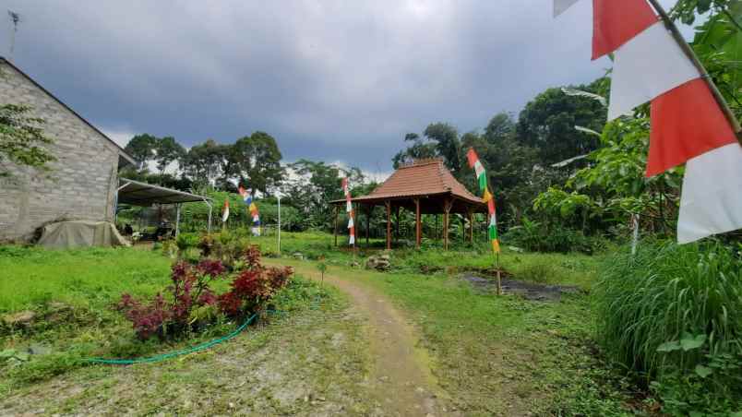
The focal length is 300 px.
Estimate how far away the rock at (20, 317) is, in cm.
352.9
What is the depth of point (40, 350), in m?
3.057
